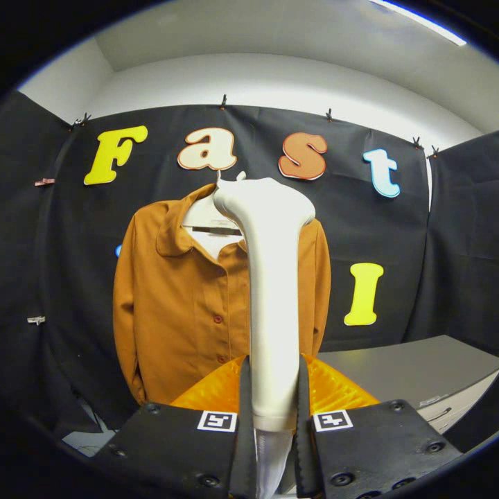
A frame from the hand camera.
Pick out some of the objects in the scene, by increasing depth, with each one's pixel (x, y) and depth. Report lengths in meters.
brown button-up shirt: [181, 313], 0.389 m
white clothes hanger: [202, 215], 0.415 m
black curtain: [86, 225], 0.669 m
yellow letter cutout: [114, 145], 0.678 m
blue letter cutout: [381, 165], 0.901 m
yellow letter cutout: [366, 275], 0.925 m

